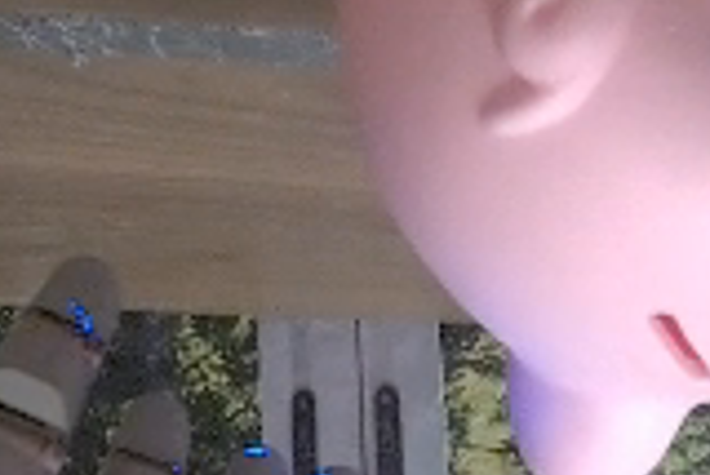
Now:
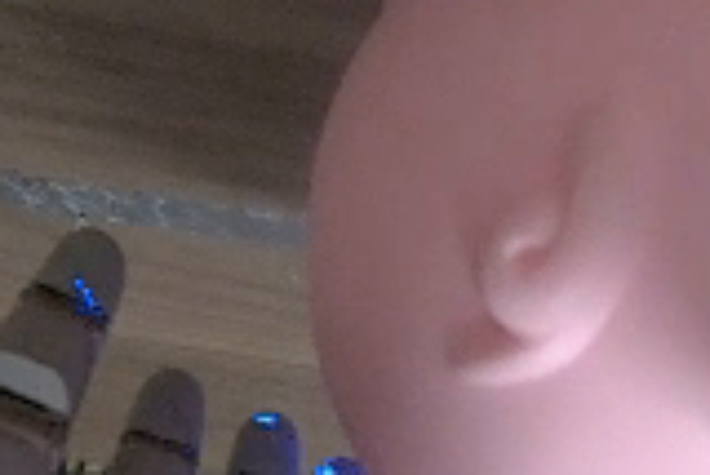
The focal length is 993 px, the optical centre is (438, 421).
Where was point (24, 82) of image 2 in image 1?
out of view
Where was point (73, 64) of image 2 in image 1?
out of view
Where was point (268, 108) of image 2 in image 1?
out of view
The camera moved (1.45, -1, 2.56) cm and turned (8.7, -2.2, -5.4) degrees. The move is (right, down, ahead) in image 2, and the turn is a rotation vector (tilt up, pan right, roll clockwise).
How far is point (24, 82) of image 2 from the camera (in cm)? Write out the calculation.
In image 1: out of view, so can't triangulate
Depth by eye ≈ 22.5 cm
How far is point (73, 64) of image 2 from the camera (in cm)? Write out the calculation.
In image 1: out of view, so can't triangulate
Depth by eye ≈ 21.8 cm
